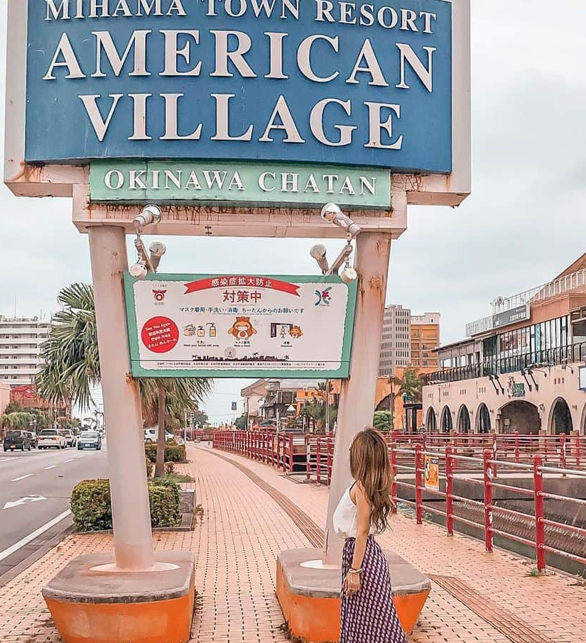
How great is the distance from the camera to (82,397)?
1875 cm

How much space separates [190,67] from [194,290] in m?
1.69

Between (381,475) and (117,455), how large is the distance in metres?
2.93

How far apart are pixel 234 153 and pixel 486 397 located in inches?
2020

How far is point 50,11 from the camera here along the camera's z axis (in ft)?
23.8

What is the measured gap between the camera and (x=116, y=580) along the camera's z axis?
275 inches

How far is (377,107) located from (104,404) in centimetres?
316

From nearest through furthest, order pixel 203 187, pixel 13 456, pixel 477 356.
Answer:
pixel 203 187 < pixel 13 456 < pixel 477 356

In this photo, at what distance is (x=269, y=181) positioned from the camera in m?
7.17

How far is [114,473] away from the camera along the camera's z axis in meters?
7.40

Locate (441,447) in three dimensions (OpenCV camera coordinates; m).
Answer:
(4.78, 4.06, 30.34)

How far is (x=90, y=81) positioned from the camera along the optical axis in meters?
7.14

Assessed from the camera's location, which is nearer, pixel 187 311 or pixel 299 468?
pixel 187 311

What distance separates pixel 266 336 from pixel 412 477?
15103 millimetres

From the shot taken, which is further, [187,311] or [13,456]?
[13,456]

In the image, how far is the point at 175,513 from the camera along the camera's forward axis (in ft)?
47.7

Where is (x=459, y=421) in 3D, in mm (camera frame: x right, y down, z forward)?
(11085, 6702, 62804)

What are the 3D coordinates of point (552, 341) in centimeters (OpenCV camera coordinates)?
(1383, 108, 5010)

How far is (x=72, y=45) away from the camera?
23.6 ft

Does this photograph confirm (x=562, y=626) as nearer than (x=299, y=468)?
Yes

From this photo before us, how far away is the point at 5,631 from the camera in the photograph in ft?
24.6

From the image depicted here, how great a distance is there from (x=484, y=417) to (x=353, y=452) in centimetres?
5559

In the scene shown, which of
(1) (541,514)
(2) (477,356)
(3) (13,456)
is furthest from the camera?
(2) (477,356)
